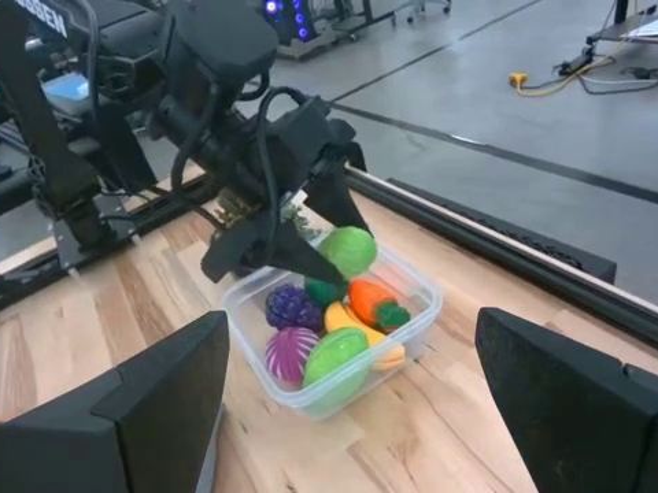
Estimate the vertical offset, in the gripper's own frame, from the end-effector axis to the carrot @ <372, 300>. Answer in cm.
Shift 14.4 centimetres down.
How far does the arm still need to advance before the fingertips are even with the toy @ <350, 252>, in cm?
24.4 centimetres forward.
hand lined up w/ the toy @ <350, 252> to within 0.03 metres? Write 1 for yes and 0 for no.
0
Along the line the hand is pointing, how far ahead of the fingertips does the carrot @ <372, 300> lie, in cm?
About 29.3 centimetres, forward only.
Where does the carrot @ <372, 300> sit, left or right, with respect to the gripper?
Going by the photo, right.
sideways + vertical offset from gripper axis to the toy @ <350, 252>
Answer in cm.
You'd move 2.1 centimetres right and 7.5 centimetres down.
